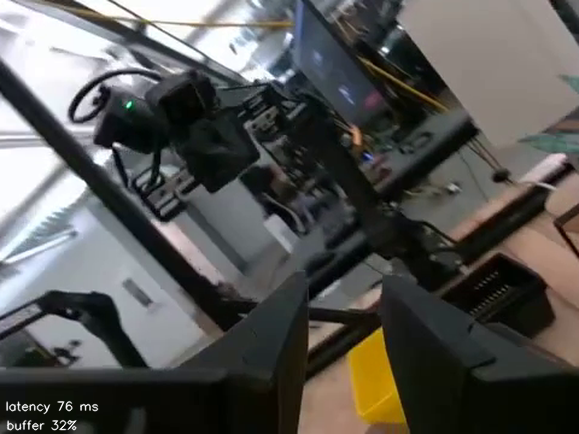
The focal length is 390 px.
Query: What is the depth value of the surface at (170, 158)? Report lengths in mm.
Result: 420mm.
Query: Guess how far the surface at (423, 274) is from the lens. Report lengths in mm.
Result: 697mm.
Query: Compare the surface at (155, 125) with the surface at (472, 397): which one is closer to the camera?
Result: The surface at (472, 397).
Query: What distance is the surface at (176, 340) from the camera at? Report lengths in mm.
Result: 4048mm.
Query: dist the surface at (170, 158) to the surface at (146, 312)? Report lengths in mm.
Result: 3939mm.
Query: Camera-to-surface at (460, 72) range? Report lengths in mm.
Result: 517mm.
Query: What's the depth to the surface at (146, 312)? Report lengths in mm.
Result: 3994mm.
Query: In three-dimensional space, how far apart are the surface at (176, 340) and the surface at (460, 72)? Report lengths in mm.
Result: 4061mm.
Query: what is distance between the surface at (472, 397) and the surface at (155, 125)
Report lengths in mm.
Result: 434mm.
